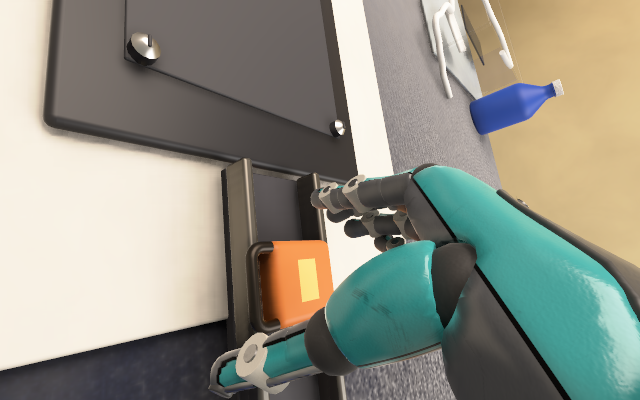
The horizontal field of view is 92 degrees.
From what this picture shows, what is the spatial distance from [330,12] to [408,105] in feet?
0.78

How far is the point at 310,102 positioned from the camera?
0.968 feet

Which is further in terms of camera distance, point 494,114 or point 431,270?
point 494,114

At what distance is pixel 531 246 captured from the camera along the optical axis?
49 mm

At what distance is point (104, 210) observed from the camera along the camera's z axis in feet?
0.52

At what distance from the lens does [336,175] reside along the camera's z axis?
0.997 ft

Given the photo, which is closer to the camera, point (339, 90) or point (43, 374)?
point (43, 374)

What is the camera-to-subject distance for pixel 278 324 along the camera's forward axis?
0.563 ft

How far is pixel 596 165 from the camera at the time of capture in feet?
5.14

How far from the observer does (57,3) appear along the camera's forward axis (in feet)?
0.52

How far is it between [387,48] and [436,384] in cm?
52.5

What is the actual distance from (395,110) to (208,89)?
361 millimetres

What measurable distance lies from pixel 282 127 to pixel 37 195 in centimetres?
16.6

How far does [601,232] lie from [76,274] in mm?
2064

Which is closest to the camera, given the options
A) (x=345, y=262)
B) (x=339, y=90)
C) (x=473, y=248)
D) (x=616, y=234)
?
(x=473, y=248)

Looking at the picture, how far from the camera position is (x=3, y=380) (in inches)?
4.98

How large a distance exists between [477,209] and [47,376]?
186 millimetres

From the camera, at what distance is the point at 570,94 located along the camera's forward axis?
1663 mm

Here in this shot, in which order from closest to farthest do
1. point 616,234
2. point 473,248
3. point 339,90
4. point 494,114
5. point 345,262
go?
point 473,248, point 345,262, point 339,90, point 494,114, point 616,234

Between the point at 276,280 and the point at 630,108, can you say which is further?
the point at 630,108

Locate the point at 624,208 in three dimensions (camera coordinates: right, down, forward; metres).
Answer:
(1.474, 0.041, 1.487)

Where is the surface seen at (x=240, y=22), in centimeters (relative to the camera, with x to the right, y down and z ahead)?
(-6.4, -14.4, 24.9)

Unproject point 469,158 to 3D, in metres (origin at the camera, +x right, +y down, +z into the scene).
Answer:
(0.386, -0.107, 0.794)
